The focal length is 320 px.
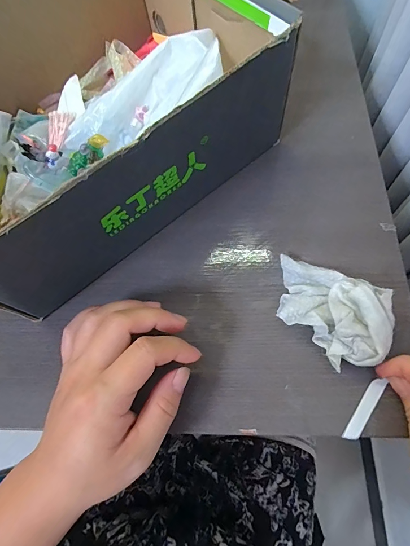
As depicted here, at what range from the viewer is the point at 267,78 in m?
0.223

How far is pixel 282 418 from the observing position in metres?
0.226

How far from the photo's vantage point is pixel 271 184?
29.4 cm

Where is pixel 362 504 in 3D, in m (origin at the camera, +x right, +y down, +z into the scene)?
(0.420, 0.617, 0.849)

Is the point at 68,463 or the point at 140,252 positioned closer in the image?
the point at 68,463

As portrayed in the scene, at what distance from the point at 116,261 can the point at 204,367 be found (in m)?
0.119

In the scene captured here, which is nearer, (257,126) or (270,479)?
(257,126)

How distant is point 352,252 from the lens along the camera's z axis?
0.264 meters

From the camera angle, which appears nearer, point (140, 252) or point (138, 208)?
point (138, 208)

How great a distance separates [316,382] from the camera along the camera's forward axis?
0.762ft

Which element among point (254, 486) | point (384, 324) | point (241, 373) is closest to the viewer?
point (384, 324)

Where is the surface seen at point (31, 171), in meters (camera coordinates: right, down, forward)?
(-0.145, -0.086, 0.268)

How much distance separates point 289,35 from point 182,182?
0.393 ft

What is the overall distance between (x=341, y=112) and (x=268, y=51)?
0.500 ft

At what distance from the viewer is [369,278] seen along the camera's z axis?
25.5cm

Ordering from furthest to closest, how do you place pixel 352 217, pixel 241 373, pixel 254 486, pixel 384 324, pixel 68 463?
pixel 254 486
pixel 352 217
pixel 241 373
pixel 384 324
pixel 68 463

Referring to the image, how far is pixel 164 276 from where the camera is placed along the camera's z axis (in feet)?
0.894

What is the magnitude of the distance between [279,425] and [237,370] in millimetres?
47

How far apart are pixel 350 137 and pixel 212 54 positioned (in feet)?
0.530

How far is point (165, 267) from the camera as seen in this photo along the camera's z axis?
276mm

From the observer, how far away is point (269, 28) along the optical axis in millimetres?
228

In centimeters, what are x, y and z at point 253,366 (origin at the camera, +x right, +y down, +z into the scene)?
(3.6, 7.0, 23.9)

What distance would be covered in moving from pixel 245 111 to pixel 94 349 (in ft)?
0.650
